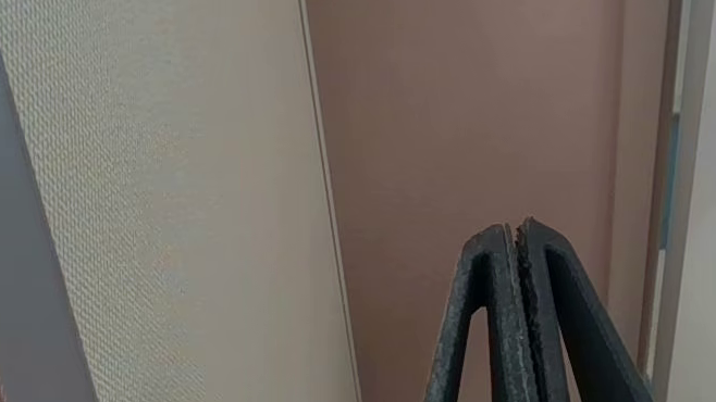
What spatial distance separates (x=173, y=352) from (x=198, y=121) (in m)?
0.080

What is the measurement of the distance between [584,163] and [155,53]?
443mm

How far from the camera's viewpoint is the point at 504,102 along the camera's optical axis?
0.562 metres

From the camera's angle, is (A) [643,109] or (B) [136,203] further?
(A) [643,109]

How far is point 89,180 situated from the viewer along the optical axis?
0.162 metres

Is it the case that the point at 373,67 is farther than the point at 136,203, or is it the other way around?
the point at 373,67

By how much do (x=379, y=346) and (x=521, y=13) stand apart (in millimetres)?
316

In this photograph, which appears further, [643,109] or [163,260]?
[643,109]

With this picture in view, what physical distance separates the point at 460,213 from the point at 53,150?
47.4 cm

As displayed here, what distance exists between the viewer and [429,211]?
59.9 cm

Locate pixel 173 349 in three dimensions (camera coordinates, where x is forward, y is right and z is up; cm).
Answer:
(20.0, -5.0, -4.1)

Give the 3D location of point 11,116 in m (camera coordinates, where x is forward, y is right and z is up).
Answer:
(0.137, -0.061, 0.014)

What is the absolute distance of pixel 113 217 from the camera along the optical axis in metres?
0.172

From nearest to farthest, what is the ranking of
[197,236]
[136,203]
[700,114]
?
[136,203]
[197,236]
[700,114]

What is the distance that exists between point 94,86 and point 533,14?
42.8cm

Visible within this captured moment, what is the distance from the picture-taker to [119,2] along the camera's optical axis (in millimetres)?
190

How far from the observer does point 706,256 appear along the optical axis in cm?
54.7

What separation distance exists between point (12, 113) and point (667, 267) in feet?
1.760

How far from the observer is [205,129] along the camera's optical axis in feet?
0.812

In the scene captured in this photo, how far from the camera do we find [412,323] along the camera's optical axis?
0.642m

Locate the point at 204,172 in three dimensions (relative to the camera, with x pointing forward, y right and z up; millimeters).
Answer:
(243, -49, 9)

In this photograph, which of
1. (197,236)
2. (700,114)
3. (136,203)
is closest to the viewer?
(136,203)

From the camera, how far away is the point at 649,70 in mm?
537
